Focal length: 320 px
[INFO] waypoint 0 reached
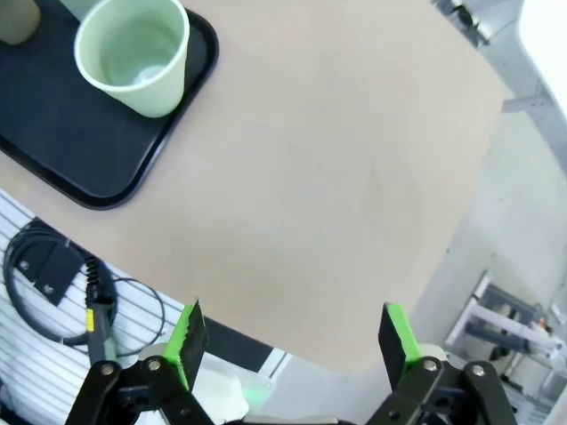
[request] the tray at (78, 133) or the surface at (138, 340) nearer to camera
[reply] tray at (78, 133)
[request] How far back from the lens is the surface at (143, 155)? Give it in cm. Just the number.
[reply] 34.5
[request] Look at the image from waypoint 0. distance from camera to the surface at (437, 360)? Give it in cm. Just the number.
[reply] 9.1
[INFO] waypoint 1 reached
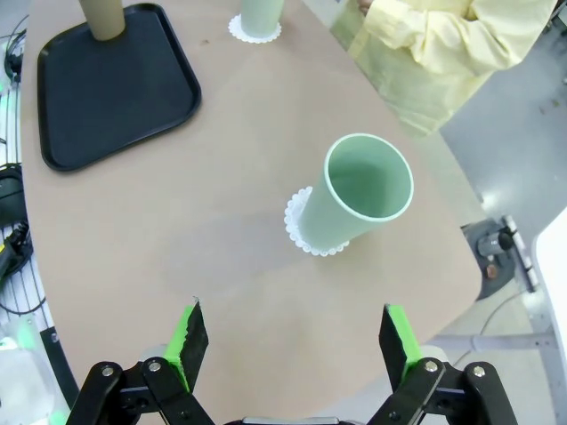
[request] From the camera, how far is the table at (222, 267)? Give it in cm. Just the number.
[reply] 38.9
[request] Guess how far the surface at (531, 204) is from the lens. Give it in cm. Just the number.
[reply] 166.3
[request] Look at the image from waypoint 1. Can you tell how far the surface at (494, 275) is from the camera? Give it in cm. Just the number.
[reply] 100.4
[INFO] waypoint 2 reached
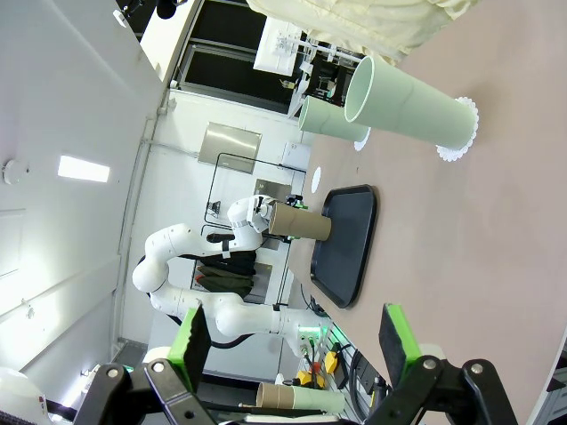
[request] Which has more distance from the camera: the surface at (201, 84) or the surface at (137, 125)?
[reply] surface at (201, 84)
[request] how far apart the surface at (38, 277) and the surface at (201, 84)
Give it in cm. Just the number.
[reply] 347.4
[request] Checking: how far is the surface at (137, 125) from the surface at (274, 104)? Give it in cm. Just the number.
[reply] 198.0
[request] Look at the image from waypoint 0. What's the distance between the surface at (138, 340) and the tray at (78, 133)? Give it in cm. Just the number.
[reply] 36.8
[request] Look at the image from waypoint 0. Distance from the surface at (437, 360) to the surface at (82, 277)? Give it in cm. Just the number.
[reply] 55.0
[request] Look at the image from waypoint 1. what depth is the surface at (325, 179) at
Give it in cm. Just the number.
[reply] 26.8
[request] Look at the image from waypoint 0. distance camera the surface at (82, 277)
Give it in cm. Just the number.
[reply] 46.8
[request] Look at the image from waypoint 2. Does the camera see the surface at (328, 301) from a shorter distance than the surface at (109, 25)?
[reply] yep
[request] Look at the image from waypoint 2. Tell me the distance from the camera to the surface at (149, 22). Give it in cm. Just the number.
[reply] 364.6
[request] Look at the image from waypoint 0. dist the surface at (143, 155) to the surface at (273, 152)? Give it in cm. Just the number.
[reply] 15.5
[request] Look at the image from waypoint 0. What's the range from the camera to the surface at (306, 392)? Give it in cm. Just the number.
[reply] 145.3
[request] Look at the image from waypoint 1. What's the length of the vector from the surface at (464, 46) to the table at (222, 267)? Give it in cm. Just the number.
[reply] 59.5
